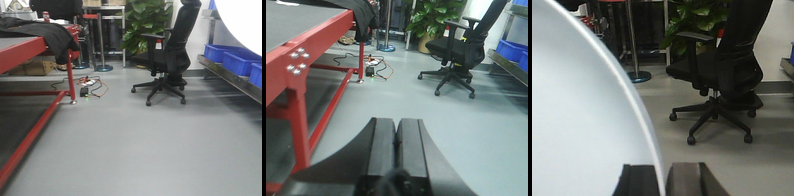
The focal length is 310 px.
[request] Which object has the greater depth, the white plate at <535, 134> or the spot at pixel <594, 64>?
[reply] the white plate at <535, 134>
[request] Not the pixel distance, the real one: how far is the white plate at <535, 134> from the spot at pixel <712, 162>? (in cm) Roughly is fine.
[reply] 180 cm
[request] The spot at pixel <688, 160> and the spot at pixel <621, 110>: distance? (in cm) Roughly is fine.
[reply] 182 cm
